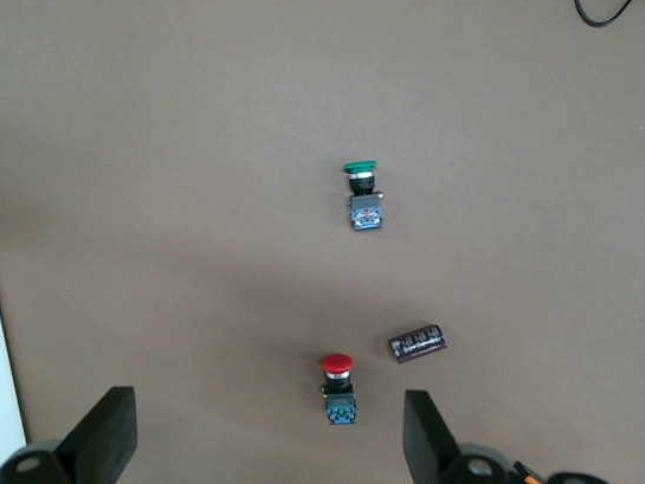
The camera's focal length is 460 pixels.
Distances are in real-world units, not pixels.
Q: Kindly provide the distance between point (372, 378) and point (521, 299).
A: Approx. 8.1 in
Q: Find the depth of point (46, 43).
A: Approx. 21.3 in
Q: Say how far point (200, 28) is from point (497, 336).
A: Approx. 20.5 in
